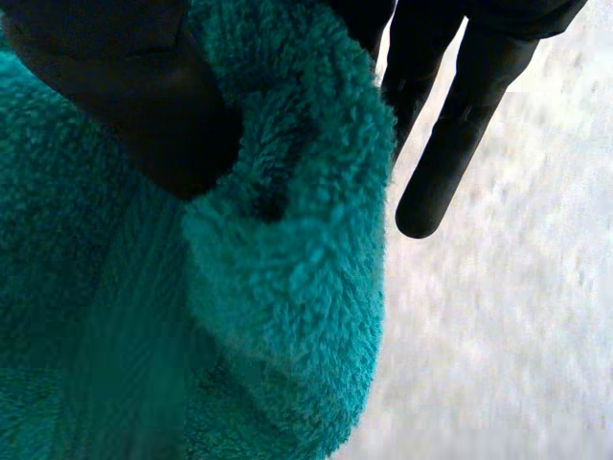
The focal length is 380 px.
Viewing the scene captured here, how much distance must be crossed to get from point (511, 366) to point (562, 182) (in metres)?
0.291

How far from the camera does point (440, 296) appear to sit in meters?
0.512

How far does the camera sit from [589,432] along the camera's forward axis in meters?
0.528

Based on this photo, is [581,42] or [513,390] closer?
[513,390]

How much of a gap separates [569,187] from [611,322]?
0.692 ft

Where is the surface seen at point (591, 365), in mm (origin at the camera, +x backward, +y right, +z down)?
(-543, 419, 201)

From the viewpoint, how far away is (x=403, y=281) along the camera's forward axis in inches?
19.89

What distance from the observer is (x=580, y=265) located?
56.3 centimetres

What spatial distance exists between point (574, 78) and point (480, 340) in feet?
1.498

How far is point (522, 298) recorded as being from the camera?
0.536 meters

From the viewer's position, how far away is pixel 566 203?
1.882 feet

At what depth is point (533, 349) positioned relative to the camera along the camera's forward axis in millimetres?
529

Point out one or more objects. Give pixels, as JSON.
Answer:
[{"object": "green towel", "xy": [287, 287]}]

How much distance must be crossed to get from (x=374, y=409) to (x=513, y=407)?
7.93 inches

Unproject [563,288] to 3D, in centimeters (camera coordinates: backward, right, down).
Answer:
(-55.2, 38.4, 9.2)

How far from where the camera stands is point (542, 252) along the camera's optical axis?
1.816ft
